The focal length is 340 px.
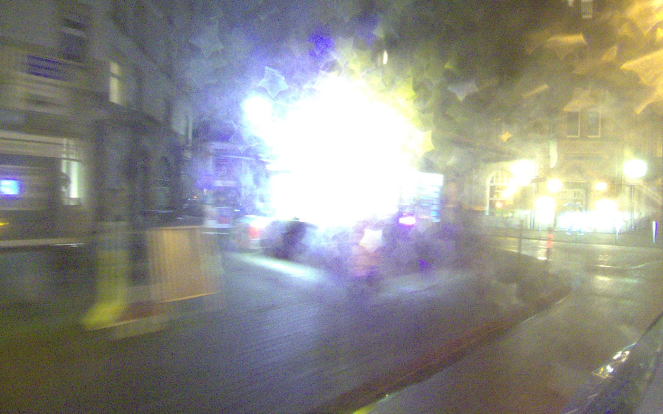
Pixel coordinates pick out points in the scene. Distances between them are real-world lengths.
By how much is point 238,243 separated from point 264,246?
0.94 metres

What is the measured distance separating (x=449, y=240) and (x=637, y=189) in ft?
72.6

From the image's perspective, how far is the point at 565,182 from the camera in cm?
2110

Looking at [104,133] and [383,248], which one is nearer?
[383,248]

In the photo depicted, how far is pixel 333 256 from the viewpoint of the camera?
7647 mm

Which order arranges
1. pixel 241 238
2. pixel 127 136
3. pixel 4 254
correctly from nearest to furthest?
pixel 4 254, pixel 241 238, pixel 127 136

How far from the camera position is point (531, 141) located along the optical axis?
20.9 metres

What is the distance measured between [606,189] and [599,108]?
4.61 m

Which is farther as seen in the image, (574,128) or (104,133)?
(574,128)

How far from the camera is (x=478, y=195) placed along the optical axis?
76.7 ft

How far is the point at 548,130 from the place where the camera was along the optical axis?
20.6m

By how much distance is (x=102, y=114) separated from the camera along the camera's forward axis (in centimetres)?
1169

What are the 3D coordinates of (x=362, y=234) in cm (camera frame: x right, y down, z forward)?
(59, 49, 566)

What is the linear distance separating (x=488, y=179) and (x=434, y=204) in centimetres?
1646

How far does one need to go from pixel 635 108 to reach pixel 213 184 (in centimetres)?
2583

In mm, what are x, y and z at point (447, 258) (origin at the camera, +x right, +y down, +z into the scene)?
(2955, 1315, 8393)

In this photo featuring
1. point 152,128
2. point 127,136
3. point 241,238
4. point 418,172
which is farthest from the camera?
point 152,128

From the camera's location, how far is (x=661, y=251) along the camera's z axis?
1188 centimetres

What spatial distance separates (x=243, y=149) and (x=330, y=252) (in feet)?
11.2

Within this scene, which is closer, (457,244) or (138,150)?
(457,244)

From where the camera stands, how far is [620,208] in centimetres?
2035

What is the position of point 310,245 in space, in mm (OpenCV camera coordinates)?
(-408, 1000, 8295)

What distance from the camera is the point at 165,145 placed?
2175 centimetres
